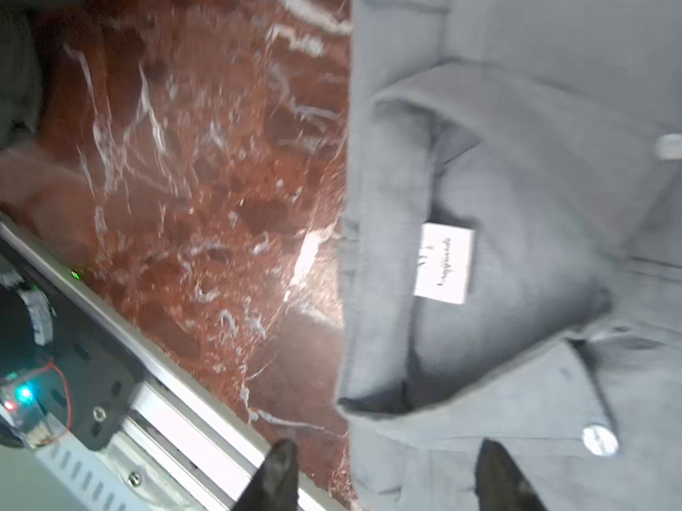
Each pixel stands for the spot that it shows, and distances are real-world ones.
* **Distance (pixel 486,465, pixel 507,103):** 137 mm
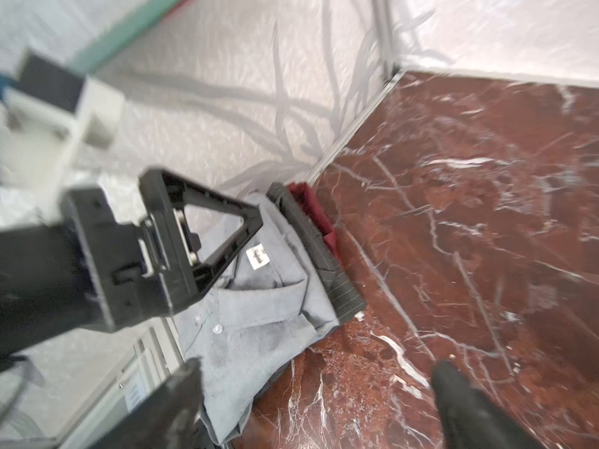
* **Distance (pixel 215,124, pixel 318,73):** 239 mm
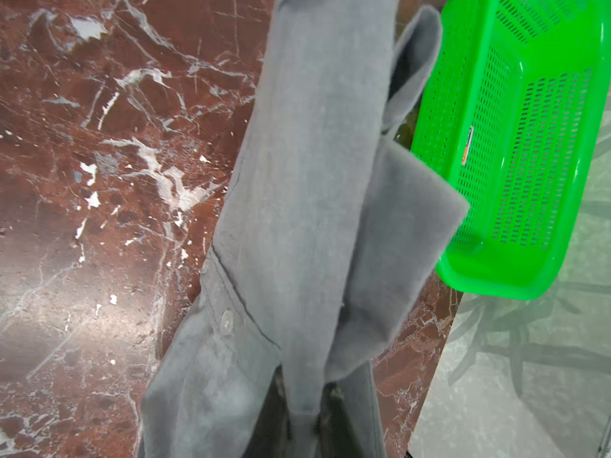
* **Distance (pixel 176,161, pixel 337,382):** 223 mm
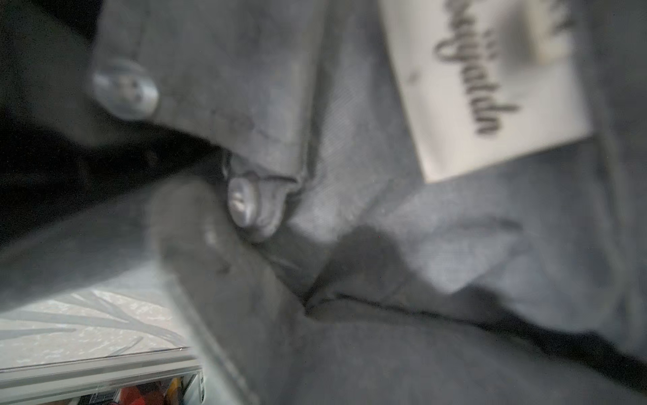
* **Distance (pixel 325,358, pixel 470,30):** 88 mm
